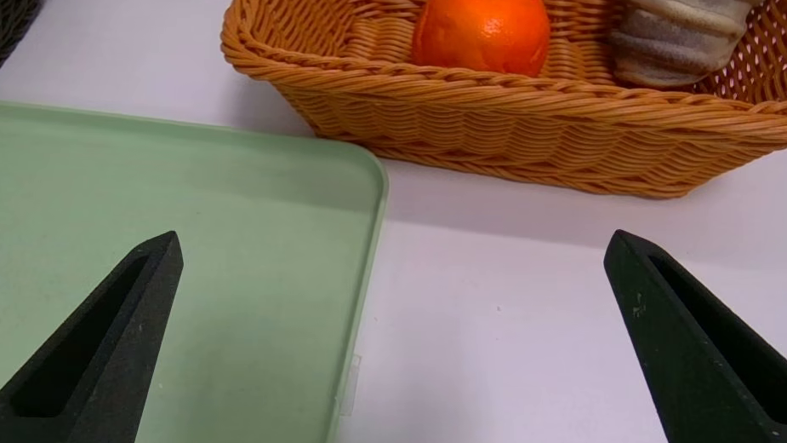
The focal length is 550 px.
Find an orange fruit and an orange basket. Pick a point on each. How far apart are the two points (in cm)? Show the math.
Orange fruit: at (485, 25), depth ≈ 27.9 cm
Orange basket: at (564, 129), depth ≈ 26.7 cm
Gap in the image plane ≈ 6.6 cm
Depth gap = 27.9 − 26.7 = 1.2 cm
Straight-line distance = √(gap in the image plane² + depth gap²) = √(6.6² + 1.2²) = 6.7 cm
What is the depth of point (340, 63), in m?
0.251
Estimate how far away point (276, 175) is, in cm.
32.9
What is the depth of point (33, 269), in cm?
30.1
